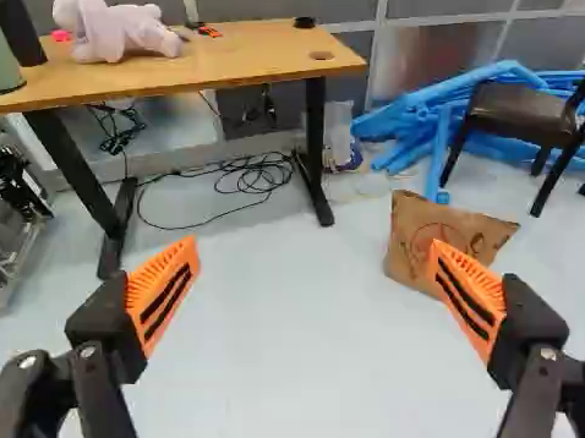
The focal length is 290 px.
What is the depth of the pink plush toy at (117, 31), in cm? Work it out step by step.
Actual size ≈ 16.8 cm
Edges: (109, 61), (125, 3)
Apparent size = √((125 - 109)² + (61 - 3)²) = 60 px
Distance from the camera = focal length × actual size / apparent size = 290 × 16.8 / 60 = 81.2 cm
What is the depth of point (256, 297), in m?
1.054
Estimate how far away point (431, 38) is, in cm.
158.8
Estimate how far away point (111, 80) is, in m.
0.767
